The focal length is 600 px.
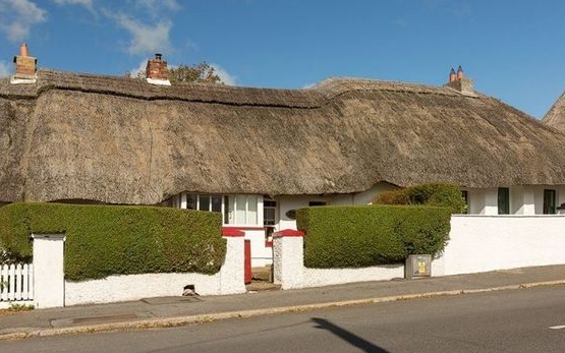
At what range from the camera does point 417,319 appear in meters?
10.2

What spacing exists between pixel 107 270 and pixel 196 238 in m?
2.12

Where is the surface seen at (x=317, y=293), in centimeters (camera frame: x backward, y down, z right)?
(-1392, 270, 80)

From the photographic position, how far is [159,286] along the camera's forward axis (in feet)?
44.9

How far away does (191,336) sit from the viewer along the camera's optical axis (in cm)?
947

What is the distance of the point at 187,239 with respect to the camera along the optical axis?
13860mm

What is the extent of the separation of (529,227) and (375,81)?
11.6 meters

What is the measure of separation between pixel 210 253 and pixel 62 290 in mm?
3342

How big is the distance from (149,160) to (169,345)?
11.2 m

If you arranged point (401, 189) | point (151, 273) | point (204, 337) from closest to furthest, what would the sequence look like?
point (204, 337) < point (151, 273) < point (401, 189)

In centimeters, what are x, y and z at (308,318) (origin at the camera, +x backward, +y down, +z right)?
(-1092, 258, 48)

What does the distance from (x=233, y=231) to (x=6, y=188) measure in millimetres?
7339

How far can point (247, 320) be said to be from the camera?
1103cm

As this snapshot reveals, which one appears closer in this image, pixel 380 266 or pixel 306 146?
pixel 380 266

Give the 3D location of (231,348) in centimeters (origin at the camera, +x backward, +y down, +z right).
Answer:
(-827, 237, -70)

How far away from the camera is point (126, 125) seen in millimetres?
20493

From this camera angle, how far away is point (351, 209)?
15.6m

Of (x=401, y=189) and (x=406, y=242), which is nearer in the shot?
(x=406, y=242)

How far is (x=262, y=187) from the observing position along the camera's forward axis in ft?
64.2

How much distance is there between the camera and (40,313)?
11732mm

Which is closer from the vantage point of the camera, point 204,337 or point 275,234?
point 204,337

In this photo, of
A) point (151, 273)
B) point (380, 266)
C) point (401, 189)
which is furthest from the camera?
point (401, 189)

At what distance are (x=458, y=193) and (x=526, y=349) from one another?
1078 cm
